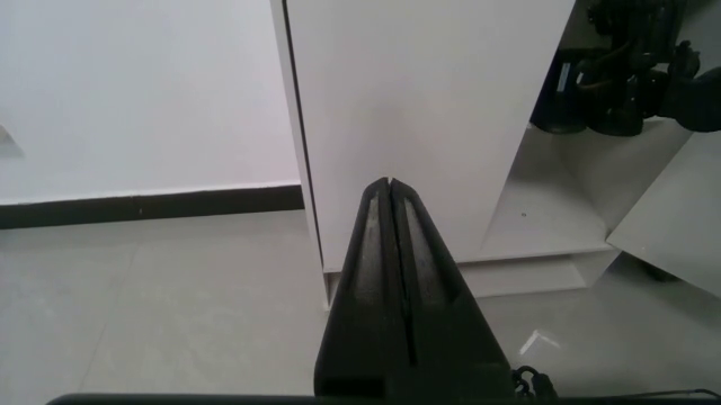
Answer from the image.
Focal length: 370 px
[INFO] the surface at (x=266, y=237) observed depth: 24.8 in
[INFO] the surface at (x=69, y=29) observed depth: 17.3 in
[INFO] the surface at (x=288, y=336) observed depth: 20.8 in
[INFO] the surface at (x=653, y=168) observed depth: 16.2 in
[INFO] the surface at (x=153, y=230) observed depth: 25.3 in
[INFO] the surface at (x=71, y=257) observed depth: 24.0 in
